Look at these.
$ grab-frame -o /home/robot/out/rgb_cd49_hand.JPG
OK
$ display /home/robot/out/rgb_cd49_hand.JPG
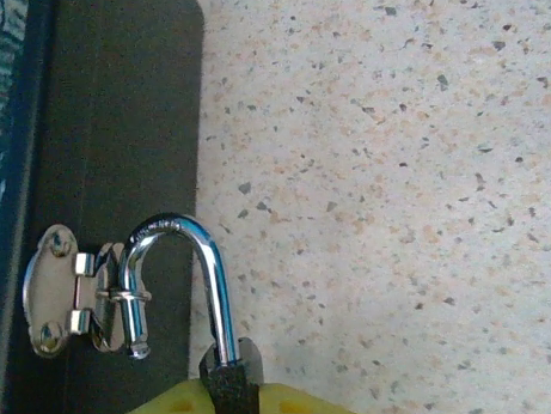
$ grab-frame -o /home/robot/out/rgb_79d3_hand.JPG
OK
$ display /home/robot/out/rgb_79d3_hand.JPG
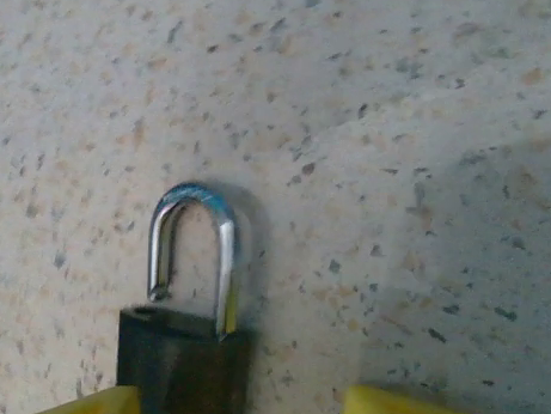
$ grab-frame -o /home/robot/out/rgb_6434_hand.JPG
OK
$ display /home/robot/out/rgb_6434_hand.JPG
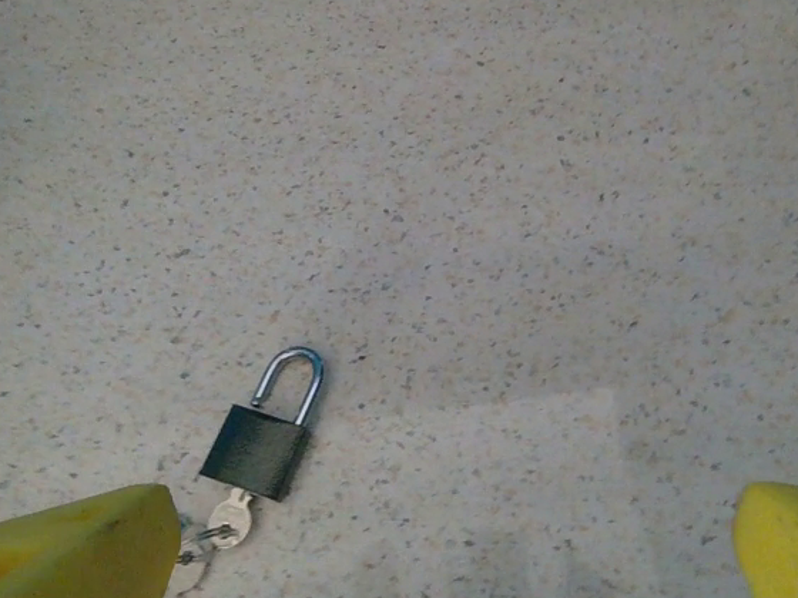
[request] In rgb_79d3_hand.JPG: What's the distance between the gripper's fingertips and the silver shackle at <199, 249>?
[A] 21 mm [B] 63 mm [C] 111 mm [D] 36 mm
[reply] D
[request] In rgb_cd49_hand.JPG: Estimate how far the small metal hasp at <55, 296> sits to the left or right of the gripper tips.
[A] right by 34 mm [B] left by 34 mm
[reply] B
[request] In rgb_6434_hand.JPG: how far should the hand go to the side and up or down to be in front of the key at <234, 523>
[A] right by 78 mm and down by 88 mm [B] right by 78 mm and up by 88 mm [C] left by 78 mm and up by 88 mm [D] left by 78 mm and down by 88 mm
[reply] D
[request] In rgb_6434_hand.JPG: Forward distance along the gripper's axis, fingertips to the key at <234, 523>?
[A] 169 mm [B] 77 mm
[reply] B
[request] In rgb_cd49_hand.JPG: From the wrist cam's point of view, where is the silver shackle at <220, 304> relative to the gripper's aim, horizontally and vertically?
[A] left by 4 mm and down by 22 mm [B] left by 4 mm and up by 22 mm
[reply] B
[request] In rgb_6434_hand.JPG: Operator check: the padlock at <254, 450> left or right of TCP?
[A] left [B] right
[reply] A
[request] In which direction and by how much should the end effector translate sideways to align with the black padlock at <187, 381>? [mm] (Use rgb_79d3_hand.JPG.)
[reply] Left by 12 mm
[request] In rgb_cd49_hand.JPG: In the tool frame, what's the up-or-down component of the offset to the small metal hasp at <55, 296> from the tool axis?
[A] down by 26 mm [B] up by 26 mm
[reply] B
